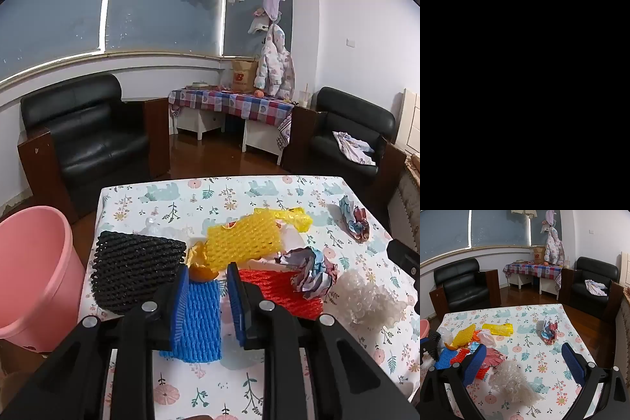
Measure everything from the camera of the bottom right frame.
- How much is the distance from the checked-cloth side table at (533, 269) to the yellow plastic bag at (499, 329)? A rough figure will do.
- 1.6 metres
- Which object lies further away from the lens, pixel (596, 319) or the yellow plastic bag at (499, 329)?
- Pixel (596, 319)
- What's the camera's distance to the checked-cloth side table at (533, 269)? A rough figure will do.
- 1.6 metres
